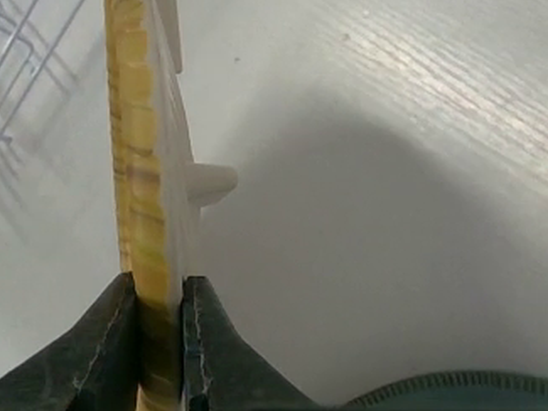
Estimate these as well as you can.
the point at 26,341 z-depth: 41.7 cm
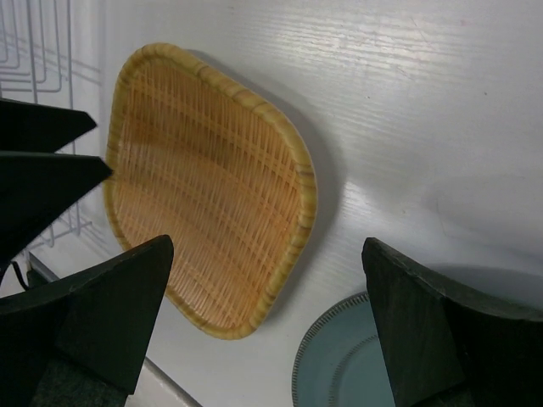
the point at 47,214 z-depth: 17.2 cm
